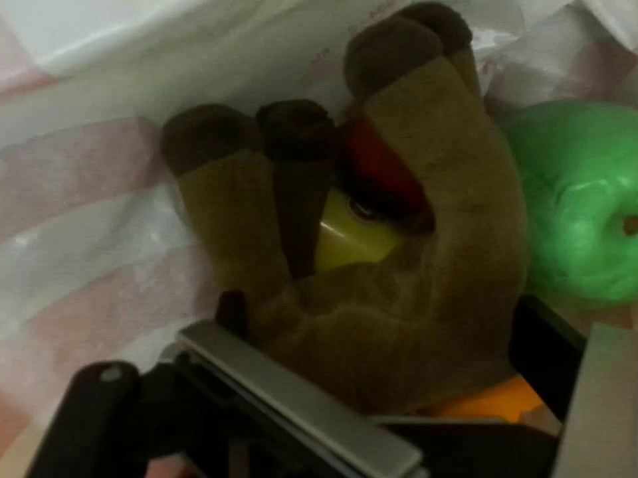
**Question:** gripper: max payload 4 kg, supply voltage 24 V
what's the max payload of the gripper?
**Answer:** The gripper's max payload is 4 kg.

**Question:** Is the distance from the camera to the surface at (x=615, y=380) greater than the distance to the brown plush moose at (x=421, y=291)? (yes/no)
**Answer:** no

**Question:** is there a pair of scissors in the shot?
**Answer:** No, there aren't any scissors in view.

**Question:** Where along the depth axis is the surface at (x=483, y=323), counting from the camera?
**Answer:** 14.6 cm

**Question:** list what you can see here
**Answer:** A brown plush animal with dark feet, a green apple, a red object, a yellow object, something orange, a white and pink striped plastic sheet or bag, and the gripper jaws.

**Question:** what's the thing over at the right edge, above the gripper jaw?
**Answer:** a green apple, probably a toy

